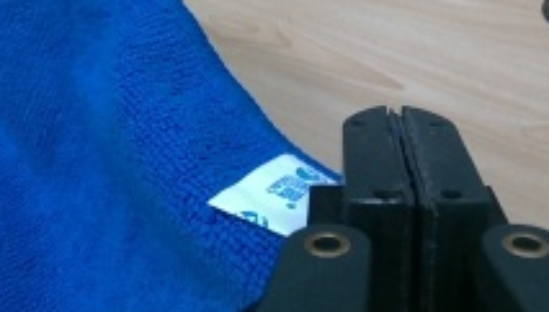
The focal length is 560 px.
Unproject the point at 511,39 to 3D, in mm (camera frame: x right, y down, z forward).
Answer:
(129, -63, 288)

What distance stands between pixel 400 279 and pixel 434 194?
13 mm

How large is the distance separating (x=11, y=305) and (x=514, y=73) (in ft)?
0.789

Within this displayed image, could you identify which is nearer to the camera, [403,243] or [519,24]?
[403,243]

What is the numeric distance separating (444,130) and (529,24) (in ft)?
0.786

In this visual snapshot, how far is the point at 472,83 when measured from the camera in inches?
10.77

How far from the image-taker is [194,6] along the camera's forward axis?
1.165 feet

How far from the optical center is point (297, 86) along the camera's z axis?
295 millimetres

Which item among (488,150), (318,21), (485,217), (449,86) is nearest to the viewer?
(485,217)

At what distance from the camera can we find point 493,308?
0.064 metres

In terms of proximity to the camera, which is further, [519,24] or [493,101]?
[519,24]

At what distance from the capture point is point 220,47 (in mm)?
325

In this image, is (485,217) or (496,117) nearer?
(485,217)

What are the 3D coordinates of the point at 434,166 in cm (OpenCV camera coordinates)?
(2.4, 0.2, 8.3)

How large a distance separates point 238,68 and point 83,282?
148 mm

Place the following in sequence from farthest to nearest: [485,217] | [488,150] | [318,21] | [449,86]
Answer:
[318,21] > [449,86] > [488,150] > [485,217]

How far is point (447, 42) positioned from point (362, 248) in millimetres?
253

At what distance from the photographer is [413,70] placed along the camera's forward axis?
0.940 feet

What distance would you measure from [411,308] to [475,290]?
0.036ft

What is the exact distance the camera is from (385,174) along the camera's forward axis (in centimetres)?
8.2

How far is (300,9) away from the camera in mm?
336

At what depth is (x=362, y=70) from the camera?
0.293m

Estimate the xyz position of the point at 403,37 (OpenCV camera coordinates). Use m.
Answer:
(0.072, -0.066, 0.304)
